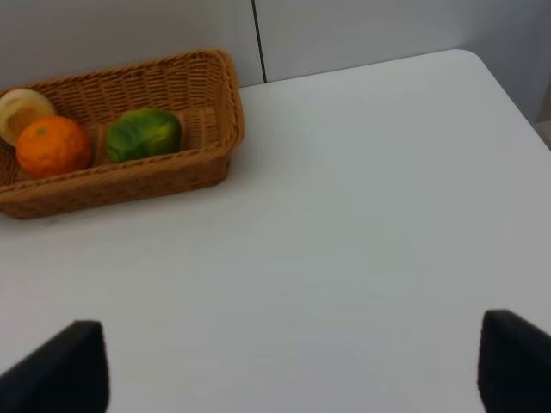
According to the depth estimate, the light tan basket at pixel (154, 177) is 51.8cm from the camera.
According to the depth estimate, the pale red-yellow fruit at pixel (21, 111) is 57.1cm from the camera.
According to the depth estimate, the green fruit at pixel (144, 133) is 52.9cm from the camera.
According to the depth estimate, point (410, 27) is 65.9cm from the camera.
